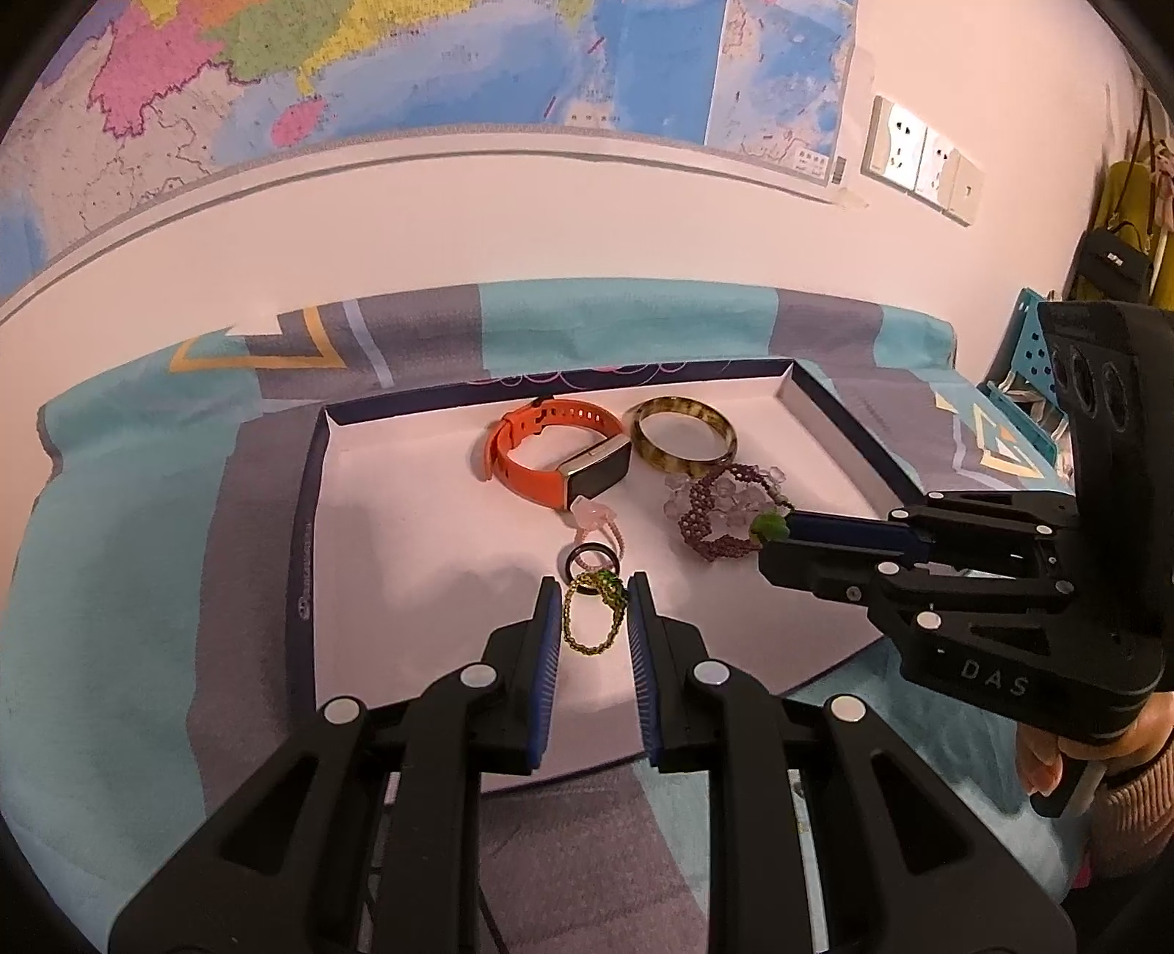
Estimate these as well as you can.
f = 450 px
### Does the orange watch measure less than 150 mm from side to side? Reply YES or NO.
YES

